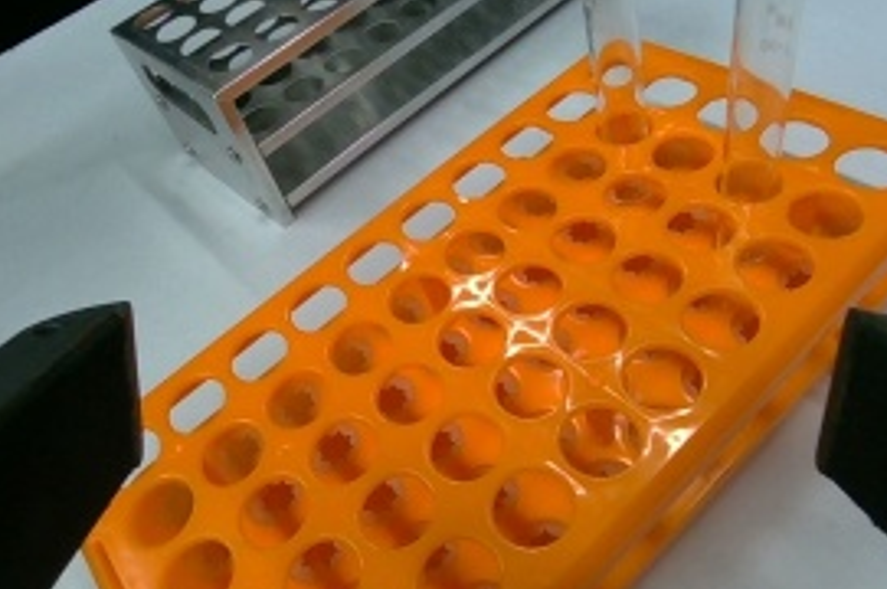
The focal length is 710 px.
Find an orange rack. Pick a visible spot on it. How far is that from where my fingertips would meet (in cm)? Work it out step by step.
Where the fingertips would meet: pixel (461, 313), depth ~ 11.2 cm
Orange rack: pixel (450, 436), depth ~ 17.8 cm
Forward = object depth - fingertip depth = 17.8 - 11.2 = 6.6 cm
Right of the fingertips ~ 0.2 cm
Down from the fingertips ~ 3.5 cm
Straight-line distance = sqrt(forward**2 + right**2 + down**2) = sqrt(6.6**2 + 0.2**2 + 3.5**2) = 7.5 cm
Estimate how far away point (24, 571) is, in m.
0.07
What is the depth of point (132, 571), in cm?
17.4
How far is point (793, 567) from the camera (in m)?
0.18
